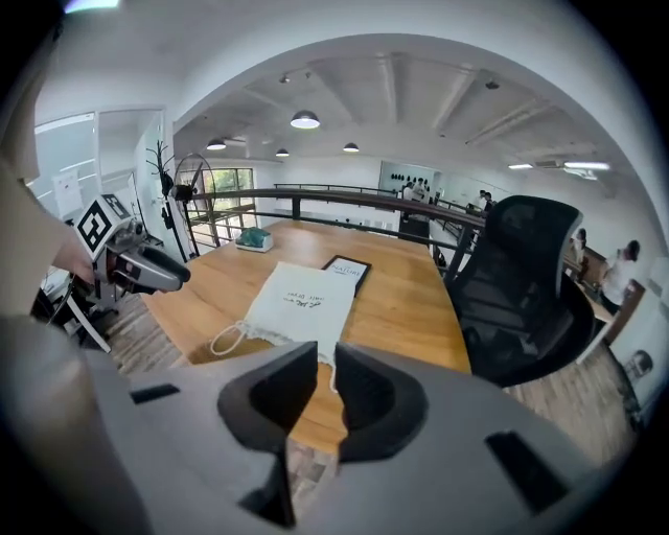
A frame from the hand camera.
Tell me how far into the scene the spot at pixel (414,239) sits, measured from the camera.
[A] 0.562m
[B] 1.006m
[B]
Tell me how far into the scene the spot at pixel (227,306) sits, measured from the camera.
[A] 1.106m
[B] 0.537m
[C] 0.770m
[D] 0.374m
[D]
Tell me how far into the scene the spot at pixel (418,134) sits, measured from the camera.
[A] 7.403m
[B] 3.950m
[B]
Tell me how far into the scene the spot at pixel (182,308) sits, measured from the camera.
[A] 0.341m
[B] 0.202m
[A]
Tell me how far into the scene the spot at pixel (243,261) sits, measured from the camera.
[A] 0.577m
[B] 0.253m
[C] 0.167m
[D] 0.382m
[A]
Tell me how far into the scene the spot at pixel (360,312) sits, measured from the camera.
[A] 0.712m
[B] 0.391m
[B]
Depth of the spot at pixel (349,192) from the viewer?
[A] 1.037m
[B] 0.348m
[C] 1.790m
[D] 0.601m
[A]
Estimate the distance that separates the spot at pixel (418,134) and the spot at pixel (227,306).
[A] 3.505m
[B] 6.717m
[B]
